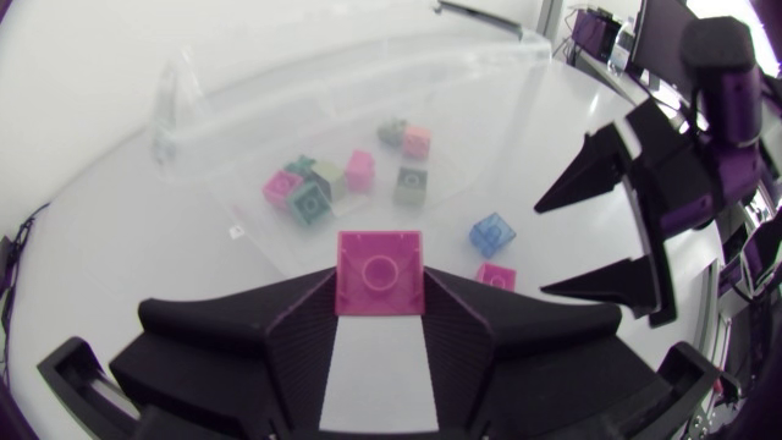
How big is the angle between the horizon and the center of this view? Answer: 54°.
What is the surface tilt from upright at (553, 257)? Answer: 90°.
